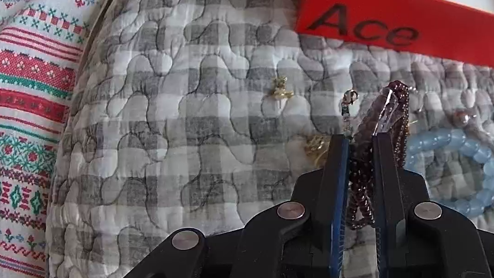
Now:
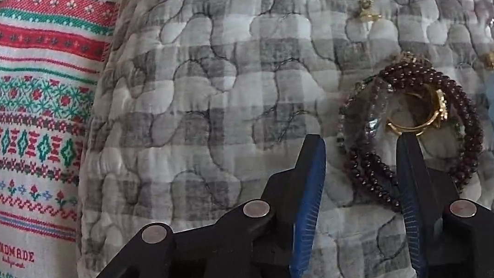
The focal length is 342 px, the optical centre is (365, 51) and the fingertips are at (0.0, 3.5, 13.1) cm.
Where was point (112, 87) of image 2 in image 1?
[70, 150]
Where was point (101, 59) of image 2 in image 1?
[62, 121]
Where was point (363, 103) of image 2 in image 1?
[275, 173]
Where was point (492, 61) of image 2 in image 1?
[403, 130]
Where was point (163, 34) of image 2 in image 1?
[109, 108]
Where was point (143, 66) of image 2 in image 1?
[94, 135]
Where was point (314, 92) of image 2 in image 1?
[231, 164]
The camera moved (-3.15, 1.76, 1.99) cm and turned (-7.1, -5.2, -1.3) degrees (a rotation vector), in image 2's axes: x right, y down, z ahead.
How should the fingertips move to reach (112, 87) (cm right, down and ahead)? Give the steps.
Same point in image 1: (70, 150)
Lens distortion: too large to triangulate
Depth: about 14.0 cm
Right of the camera: about -13.0 cm
Down from the camera: about 1.9 cm
Offset = (right, down, depth) - fingertips = (-13.0, 1.9, 14.0) - (0.0, 3.5, 13.1) = (-13.0, -1.6, 0.9) cm
Is that point where the fingertips would close? no
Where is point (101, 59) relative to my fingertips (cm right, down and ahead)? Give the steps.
Same point in image 1: (62, 121)
Lens distortion: too large to triangulate
Depth: about 17.1 cm
Right of the camera: about -16.9 cm
Down from the camera: about 0.5 cm
Offset = (right, down, depth) - fingertips = (-16.9, 0.5, 17.1) - (0.0, 3.5, 13.1) = (-16.9, -3.0, 4.0) cm
Is that point where the fingertips would close? no
